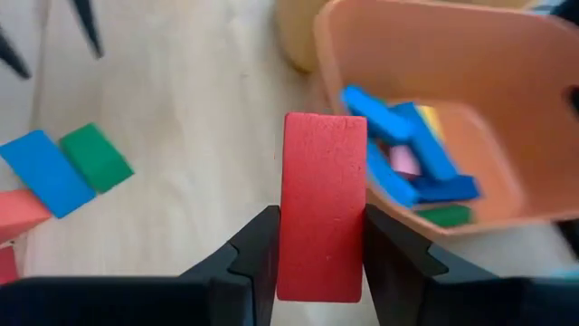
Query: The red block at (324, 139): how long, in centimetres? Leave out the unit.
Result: 6
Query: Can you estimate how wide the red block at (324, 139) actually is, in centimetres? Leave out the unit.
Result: 3
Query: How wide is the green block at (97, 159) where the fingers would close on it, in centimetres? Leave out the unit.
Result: 3
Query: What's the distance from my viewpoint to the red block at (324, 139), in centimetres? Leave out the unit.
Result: 10
